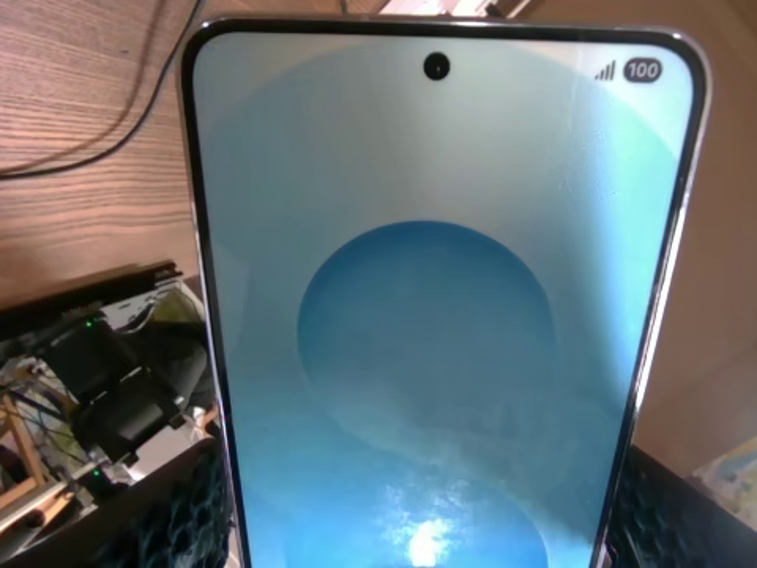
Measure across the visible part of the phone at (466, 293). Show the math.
Actual span ≈ 7.2 cm
Endpoints: (205, 293), (664, 293)
Span in the image = 664 - 205 = 459 px
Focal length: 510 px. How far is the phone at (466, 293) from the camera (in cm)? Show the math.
Depth = focal length × actual span / span in the image = 510 × 7.2 / 459 = 8.0 cm
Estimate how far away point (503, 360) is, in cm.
8.4
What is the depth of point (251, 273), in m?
0.081
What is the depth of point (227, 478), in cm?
9.6
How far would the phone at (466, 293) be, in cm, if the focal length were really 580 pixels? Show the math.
Depth = focal length × actual span / span in the image = 580 × 7.2 / 459 = 9.1 cm
